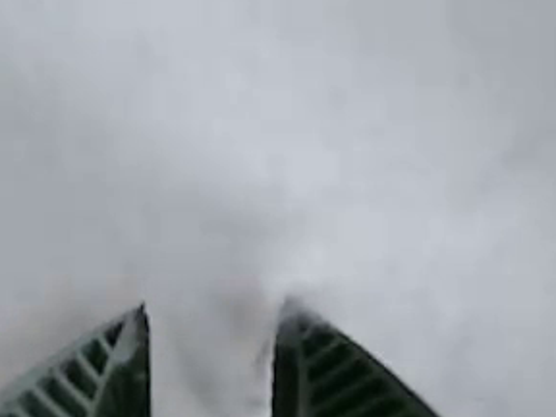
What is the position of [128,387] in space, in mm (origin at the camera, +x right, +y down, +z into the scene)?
(-19, 23, 111)

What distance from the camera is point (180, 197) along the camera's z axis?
0.134m

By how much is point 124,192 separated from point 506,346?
0.211ft

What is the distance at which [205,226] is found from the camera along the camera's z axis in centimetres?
13.5

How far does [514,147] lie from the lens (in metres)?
0.139

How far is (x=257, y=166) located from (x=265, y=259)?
1.5cm

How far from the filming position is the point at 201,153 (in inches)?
5.27

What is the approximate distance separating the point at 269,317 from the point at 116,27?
51mm

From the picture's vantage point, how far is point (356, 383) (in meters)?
0.107

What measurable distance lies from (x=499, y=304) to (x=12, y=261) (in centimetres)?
7.6

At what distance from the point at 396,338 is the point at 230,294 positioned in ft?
0.088

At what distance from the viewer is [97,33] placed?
0.429ft

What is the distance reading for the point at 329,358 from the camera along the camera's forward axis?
11.2cm

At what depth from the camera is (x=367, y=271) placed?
138mm

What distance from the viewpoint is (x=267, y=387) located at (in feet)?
0.447

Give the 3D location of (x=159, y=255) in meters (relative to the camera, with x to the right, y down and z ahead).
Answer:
(-0.018, 0.007, 0.135)

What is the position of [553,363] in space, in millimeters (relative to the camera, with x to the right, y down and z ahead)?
(43, 24, 142)

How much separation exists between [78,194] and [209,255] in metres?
0.023
